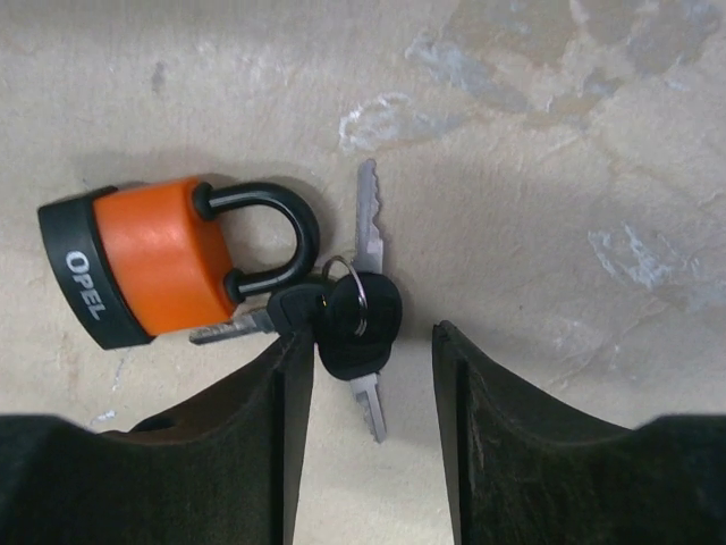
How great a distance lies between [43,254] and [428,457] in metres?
0.146

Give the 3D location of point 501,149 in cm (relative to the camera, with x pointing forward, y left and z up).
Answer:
(12.8, -3.6, 3.2)

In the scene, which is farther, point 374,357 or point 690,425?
point 374,357

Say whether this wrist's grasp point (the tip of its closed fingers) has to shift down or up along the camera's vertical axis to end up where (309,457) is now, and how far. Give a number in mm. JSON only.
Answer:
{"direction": "down", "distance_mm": 50}

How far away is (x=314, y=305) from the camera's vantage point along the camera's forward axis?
14.6 cm

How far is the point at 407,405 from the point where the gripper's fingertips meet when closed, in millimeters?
33

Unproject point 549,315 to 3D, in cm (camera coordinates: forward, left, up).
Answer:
(14.4, -5.5, -1.3)

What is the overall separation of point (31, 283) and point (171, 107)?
8.4 cm

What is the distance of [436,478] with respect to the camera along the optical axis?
0.176 meters

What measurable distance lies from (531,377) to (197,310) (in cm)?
10.3

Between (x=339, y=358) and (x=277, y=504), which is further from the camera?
(x=339, y=358)

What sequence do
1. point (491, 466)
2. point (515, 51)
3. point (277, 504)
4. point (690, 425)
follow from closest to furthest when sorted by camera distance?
point (690, 425) < point (491, 466) < point (277, 504) < point (515, 51)

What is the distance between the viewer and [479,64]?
121 millimetres

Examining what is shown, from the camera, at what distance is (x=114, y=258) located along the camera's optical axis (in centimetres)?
13.3

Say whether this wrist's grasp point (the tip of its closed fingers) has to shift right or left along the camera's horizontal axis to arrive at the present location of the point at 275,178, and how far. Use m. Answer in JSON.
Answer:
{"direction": "left", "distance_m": 0.028}

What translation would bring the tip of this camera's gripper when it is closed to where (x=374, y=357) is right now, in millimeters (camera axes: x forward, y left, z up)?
(2, -1, -8)

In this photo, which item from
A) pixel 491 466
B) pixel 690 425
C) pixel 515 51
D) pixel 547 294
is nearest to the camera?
pixel 690 425

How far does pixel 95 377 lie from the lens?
0.596ft

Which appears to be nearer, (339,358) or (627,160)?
(627,160)

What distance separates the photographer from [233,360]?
0.554 ft

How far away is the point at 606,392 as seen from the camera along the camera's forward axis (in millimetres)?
151

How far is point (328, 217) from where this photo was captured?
5.62 inches

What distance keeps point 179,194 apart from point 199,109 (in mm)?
25

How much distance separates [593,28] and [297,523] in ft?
0.641

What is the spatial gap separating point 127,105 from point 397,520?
0.555 feet

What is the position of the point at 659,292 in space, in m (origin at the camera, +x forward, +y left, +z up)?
(0.136, -0.084, -0.006)

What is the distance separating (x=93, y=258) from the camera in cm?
13.2
